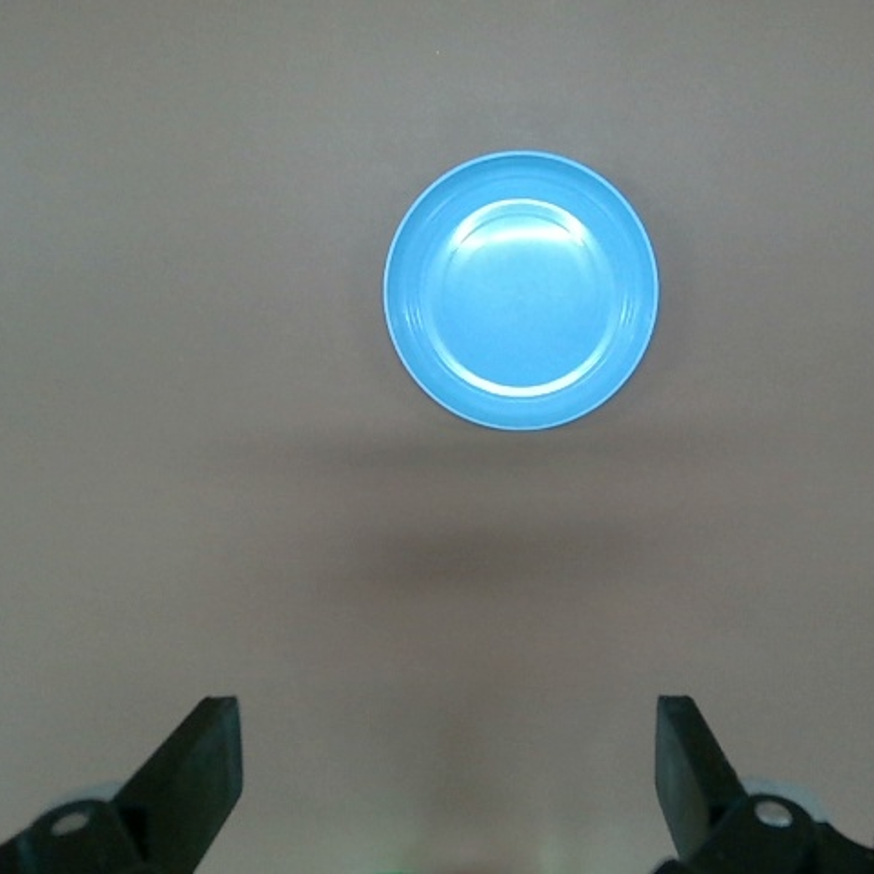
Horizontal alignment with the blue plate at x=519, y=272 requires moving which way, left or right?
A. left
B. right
B. right

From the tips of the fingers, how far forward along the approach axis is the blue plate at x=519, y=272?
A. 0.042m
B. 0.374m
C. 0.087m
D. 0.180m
B. 0.374m

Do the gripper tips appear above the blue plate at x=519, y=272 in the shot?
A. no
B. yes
A. no

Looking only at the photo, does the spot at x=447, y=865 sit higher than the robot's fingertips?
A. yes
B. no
B. no

